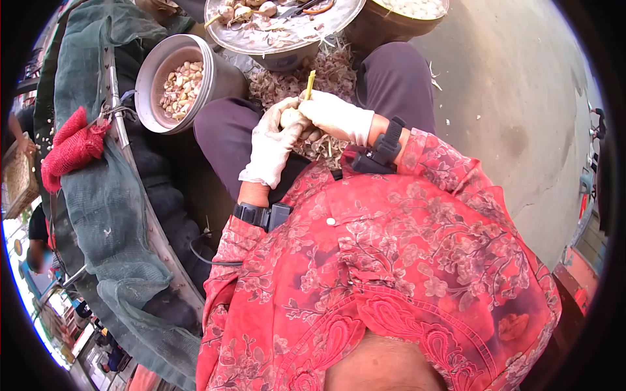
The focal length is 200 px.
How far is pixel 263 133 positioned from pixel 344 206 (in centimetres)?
16.4

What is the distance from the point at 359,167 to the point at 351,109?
3.60 inches

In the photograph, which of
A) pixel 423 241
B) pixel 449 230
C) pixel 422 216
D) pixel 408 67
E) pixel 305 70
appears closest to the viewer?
pixel 449 230

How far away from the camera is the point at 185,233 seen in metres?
0.564

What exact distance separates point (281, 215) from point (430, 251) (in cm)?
22.5

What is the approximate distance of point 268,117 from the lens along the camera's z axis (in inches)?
11.77

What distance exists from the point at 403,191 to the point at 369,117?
0.108 meters

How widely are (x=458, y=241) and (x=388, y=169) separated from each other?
172mm

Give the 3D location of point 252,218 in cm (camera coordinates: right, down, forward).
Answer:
(-8.8, 5.1, 31.0)

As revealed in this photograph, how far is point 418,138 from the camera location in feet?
0.791

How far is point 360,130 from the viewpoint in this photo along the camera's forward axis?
25.6 centimetres

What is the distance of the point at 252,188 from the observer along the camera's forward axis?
1.014ft

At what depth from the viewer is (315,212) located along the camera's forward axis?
0.854 ft

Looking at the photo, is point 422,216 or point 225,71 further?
point 225,71

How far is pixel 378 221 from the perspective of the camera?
0.219 meters

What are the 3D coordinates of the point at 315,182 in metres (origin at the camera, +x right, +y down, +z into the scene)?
(0.014, -0.008, 0.357)

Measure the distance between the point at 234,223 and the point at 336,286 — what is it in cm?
20.2

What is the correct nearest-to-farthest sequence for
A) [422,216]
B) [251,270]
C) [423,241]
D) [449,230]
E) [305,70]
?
1. [449,230]
2. [423,241]
3. [422,216]
4. [251,270]
5. [305,70]

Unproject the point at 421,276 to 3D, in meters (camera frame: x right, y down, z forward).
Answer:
(0.104, 0.083, 0.149)

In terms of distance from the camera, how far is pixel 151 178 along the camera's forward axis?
46.5 cm

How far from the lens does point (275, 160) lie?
306 millimetres

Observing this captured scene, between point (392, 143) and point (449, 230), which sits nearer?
point (449, 230)

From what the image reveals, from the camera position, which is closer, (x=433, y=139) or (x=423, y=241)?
(x=423, y=241)
